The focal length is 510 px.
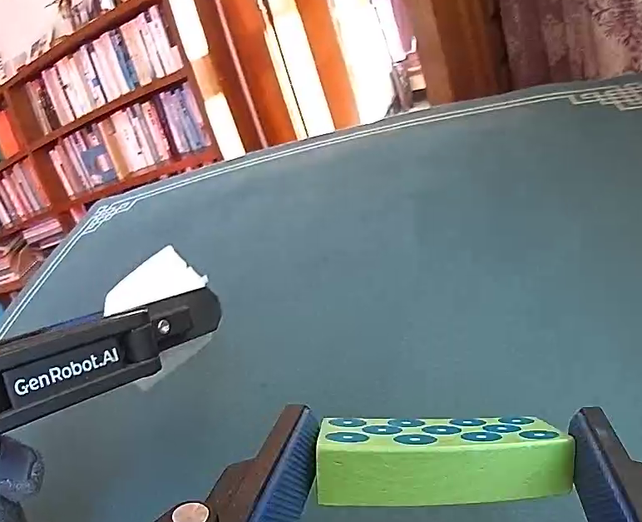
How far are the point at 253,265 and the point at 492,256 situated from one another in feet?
0.623

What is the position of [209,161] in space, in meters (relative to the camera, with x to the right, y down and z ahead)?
(-0.344, -0.295, 1.500)

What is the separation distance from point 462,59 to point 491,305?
577 millimetres

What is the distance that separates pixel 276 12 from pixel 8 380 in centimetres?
158.0

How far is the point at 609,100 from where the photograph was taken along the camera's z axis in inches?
17.25

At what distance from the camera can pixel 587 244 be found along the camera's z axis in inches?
11.11

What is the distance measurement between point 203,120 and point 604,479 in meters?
1.431

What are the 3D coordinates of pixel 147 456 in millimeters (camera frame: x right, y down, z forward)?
(-107, 110, 274)

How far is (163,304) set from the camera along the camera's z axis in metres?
0.193

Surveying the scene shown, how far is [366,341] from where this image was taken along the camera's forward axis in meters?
0.286

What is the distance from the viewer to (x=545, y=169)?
370 mm

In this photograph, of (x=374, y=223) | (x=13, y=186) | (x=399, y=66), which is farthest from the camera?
(x=399, y=66)

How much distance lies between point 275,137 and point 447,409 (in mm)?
1491

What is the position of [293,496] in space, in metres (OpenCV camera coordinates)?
(-0.008, 0.048, 0.099)

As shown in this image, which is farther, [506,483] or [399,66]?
[399,66]

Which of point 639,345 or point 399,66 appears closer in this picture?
point 639,345

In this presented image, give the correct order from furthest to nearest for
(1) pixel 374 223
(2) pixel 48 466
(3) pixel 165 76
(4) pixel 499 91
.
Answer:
(3) pixel 165 76 → (4) pixel 499 91 → (1) pixel 374 223 → (2) pixel 48 466

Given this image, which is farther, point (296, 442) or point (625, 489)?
point (296, 442)

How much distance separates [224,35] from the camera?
1.461 m

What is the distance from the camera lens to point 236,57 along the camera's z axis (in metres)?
1.506

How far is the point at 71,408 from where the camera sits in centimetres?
34.2

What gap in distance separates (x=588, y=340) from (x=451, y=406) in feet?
0.249

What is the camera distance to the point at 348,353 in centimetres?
28.4
